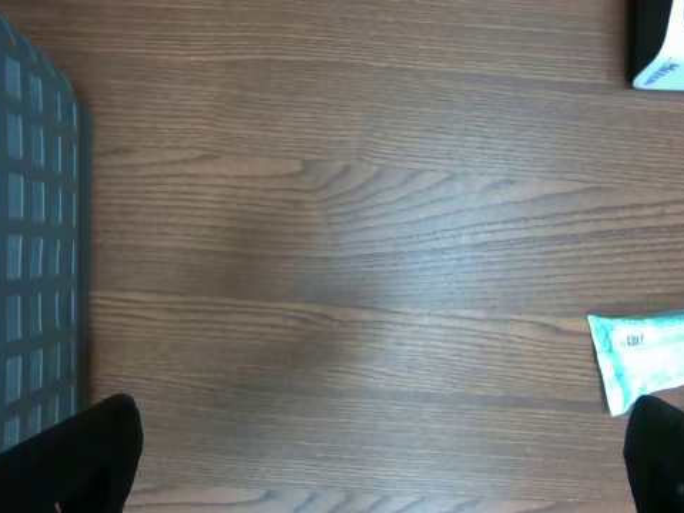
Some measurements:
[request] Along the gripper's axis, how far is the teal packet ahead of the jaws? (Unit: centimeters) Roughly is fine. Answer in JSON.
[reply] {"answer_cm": 25}
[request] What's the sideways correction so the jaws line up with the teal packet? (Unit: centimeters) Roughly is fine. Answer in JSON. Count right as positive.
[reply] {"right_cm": 25}
